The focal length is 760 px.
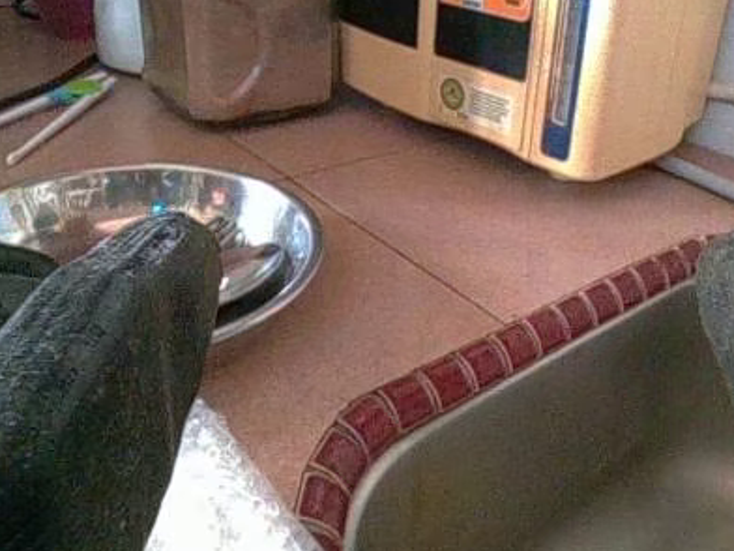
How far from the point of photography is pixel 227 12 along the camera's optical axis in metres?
0.455

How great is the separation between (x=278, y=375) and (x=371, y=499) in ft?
0.191

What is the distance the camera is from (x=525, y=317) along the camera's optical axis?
12.85 inches

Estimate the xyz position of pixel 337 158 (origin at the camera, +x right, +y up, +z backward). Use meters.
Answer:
(-0.019, 0.074, -0.469)

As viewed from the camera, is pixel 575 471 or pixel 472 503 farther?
pixel 575 471

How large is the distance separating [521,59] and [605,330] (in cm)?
15.3

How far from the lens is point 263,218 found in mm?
347

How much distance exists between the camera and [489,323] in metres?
0.324

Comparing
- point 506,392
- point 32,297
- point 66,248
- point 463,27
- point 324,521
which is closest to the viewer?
point 32,297

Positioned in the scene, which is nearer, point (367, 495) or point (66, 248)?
point (367, 495)

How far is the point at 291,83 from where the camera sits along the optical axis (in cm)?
49.9

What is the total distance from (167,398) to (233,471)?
134mm

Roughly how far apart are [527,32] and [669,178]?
138 mm

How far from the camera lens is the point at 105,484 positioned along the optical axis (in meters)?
0.069

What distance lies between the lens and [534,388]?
1.055ft

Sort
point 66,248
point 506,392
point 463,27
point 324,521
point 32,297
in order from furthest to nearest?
point 463,27 → point 66,248 → point 506,392 → point 324,521 → point 32,297

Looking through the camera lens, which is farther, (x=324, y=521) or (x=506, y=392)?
(x=506, y=392)

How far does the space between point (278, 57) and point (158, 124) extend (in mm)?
97

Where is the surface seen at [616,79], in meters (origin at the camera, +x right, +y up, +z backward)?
(0.128, 0.100, -0.370)

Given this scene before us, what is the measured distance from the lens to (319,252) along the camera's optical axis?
0.318 m

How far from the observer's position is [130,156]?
469 millimetres

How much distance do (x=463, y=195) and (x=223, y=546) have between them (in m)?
0.273

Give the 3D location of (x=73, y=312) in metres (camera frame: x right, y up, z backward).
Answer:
(-0.027, -0.003, -0.072)
